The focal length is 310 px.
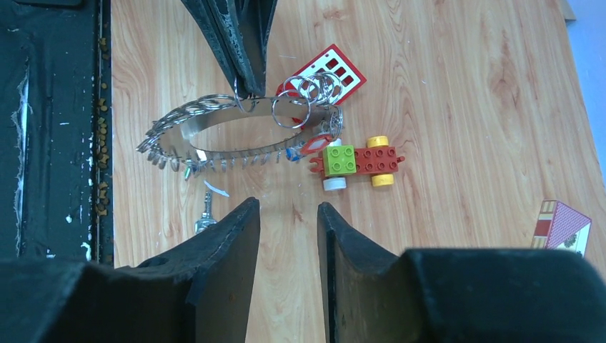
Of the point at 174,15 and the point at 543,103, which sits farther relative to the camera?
the point at 543,103

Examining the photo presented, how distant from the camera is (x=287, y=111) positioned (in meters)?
0.176

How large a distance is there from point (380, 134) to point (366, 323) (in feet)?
1.239

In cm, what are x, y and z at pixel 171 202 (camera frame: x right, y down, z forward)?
(-14.5, 3.7, 34.6)

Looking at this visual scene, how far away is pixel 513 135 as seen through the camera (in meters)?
0.462

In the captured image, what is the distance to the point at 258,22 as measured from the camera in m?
0.162

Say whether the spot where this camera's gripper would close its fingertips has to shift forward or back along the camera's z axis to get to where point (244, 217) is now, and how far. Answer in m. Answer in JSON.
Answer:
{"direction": "back", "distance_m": 0.028}

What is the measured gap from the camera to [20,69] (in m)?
0.332

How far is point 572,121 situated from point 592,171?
8.4 cm

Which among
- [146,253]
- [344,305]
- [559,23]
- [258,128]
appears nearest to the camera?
[344,305]

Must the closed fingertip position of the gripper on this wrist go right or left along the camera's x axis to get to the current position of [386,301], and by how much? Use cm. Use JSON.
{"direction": "right", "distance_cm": 1.9}

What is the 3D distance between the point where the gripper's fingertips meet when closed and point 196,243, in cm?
6.1

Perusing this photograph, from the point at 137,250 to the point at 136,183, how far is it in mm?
74

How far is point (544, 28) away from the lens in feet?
1.679

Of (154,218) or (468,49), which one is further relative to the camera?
(468,49)

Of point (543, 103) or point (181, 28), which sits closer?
point (181, 28)

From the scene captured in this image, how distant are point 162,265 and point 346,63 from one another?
35.9cm

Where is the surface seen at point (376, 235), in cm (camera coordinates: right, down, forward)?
(9.8, 8.4, 39.1)

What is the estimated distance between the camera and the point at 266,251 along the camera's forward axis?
1.178 ft

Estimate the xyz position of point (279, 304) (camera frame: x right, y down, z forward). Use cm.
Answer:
(-2.3, 15.5, 35.2)

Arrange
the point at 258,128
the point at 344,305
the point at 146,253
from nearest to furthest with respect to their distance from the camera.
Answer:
the point at 344,305, the point at 146,253, the point at 258,128

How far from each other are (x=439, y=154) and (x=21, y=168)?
499 mm

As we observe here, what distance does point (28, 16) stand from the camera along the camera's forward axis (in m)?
0.342

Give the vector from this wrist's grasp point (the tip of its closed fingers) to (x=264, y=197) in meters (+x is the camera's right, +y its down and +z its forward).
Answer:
(-0.037, 0.015, 0.219)

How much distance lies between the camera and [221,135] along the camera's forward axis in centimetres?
36.9

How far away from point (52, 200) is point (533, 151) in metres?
0.639

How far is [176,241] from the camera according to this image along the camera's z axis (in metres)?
0.340
